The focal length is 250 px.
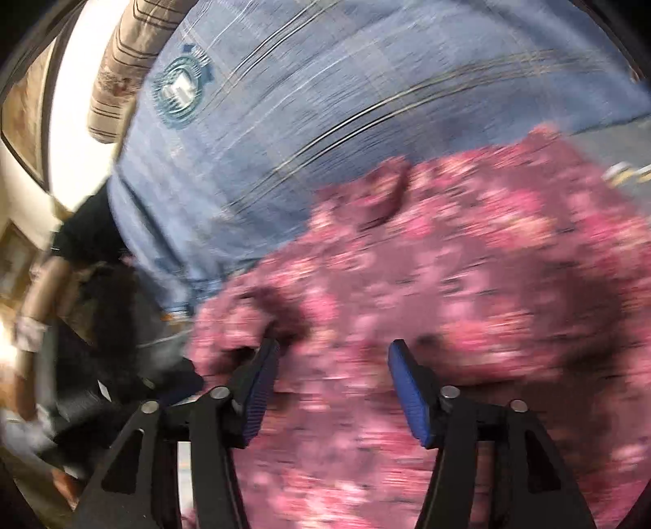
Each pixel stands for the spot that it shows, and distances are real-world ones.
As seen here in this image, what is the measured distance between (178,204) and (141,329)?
0.32 m

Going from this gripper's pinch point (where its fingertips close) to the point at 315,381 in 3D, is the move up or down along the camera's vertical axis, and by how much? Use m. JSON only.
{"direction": "down", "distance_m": 0.036}

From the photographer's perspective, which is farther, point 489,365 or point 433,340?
point 433,340

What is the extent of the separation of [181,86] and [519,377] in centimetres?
47.1

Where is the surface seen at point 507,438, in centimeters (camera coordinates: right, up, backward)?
(5.1, -4.6, -4.6)

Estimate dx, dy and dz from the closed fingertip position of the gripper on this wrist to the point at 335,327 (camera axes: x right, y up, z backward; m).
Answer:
(0.004, 0.000, -0.048)

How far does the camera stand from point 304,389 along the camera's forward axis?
16.4 cm

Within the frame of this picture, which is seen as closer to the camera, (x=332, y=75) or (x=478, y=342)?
(x=478, y=342)

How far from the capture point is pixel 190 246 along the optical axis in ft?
1.42

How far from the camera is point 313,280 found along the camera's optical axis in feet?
0.76

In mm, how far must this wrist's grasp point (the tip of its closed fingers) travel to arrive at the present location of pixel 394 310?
47

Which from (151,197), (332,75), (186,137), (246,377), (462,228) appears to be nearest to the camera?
(246,377)

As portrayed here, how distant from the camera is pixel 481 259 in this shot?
0.405 ft

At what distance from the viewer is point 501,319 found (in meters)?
0.10

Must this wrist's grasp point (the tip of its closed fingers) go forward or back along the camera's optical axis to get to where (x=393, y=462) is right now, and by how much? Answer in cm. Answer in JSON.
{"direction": "back", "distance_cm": 3.3}

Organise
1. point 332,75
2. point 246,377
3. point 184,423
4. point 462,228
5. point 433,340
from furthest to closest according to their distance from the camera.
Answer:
point 332,75, point 462,228, point 433,340, point 246,377, point 184,423

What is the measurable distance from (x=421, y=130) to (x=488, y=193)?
0.355 feet

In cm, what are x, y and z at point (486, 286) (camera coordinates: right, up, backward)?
(8.3, -0.6, -11.3)

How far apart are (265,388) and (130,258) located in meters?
0.74

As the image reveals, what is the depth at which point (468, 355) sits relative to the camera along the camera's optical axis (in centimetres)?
10.2

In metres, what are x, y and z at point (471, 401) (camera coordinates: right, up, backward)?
(0.046, -0.041, -0.065)

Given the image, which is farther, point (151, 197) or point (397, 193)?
point (151, 197)

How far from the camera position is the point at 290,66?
20.2 centimetres

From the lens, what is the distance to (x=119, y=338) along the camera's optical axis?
0.41 metres

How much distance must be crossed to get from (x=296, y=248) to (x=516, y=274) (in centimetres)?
23.9

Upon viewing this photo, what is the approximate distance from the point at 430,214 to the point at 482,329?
10.4 cm

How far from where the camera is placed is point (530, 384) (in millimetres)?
76
